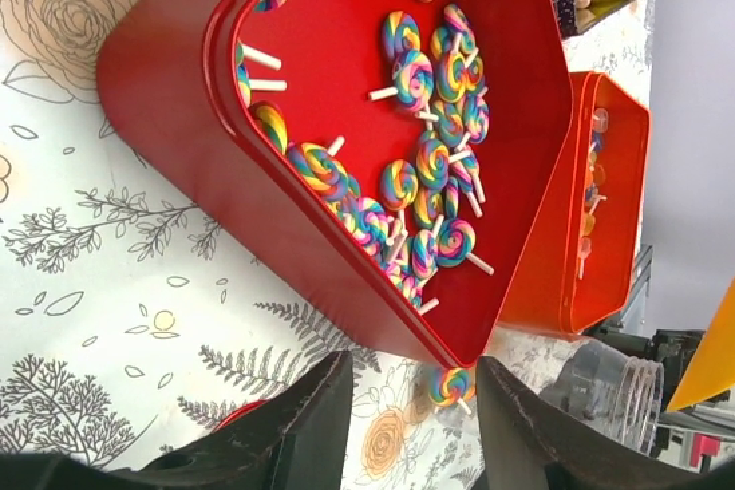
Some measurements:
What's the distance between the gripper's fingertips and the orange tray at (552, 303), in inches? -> The orange tray at (552, 303) is 9.5 inches away.
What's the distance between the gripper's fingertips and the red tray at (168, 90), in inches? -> The red tray at (168, 90) is 3.8 inches away.
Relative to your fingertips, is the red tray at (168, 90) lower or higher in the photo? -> The red tray at (168, 90) is higher in the photo.
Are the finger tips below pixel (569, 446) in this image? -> No.
